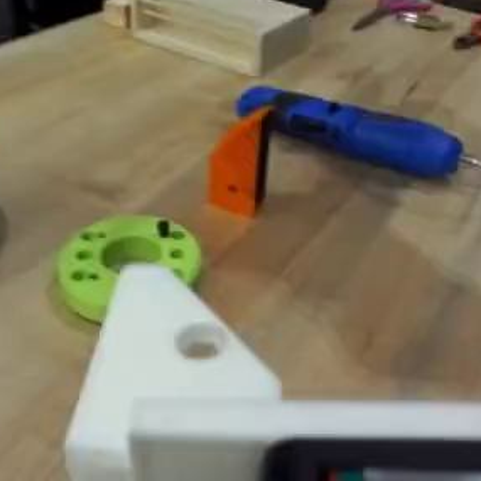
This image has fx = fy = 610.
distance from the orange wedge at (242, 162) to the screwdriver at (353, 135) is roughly 12.6 cm
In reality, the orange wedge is 4.3 cm wide.
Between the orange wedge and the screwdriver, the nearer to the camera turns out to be the orange wedge.
